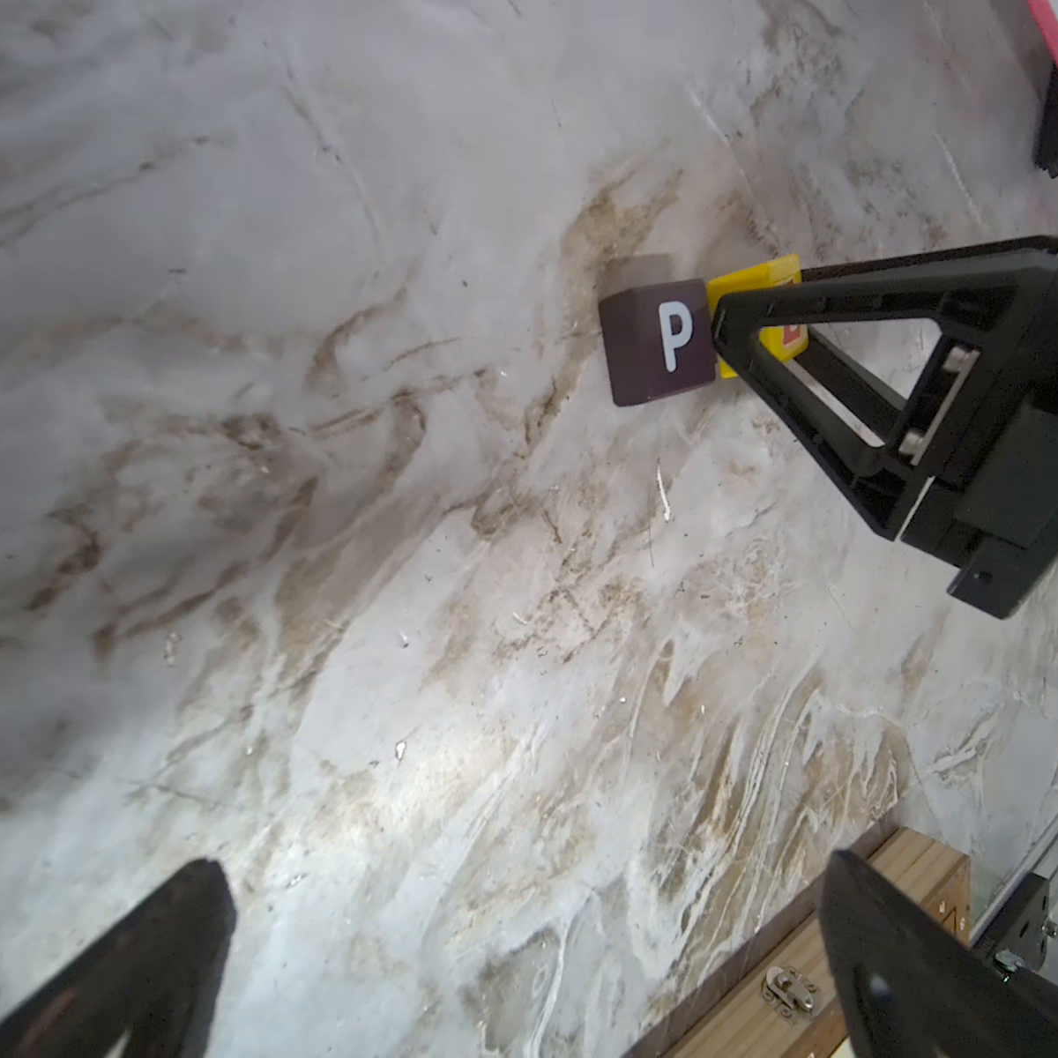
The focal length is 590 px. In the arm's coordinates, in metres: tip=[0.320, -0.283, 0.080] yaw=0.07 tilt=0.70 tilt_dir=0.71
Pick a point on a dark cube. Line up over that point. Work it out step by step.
Dark cube: pixel (654, 321)
Where the gripper would land: (379, 748)
Error right in the picture ≈ 0.074 m
Error up in the picture ≈ 0.105 m
Picture right, in the arm's axes = (cos(yaw), sin(yaw)) = (cos(0.07), sin(0.07)) = (0.998, 0.070)
Picture up, in the arm's axes = (-sin(yaw), cos(yaw)) = (-0.070, 0.998)
Move = error right · picture right + error up · picture up = 0.074 · (0.998, 0.070) + 0.105 · (-0.070, 0.998) = (0.067, 0.110) m
Target = tip + move = (0.320, -0.283) + (0.067, 0.110) = (0.387, -0.173) m
Length of the move = √(0.067² + 0.110²) = 0.129 m
Lined up to begin with (within 0.02 m)? 0.129 ≥ 0.02, so no
